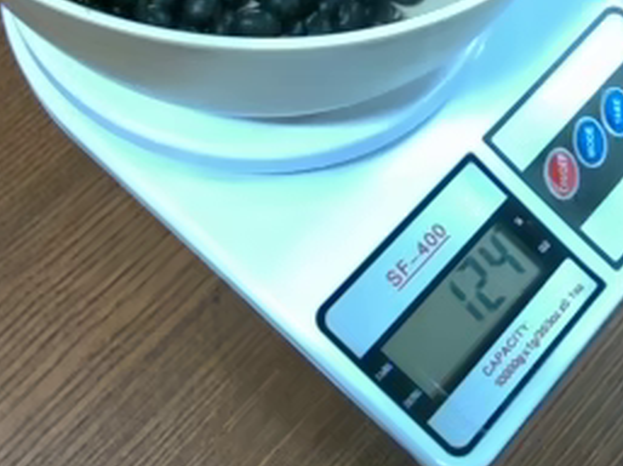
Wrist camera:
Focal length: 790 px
Query: Which side edge of the frame is the display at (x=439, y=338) farthest from: right or left?
Result: left
Query: Sharing only one half of the picture, right or left, which half would mostly show the crisp scale at (x=439, y=226)?
Result: right
Query: To centre the crisp scale at (x=439, y=226) in the next shot, should the wrist yaw right or left?
Result: right
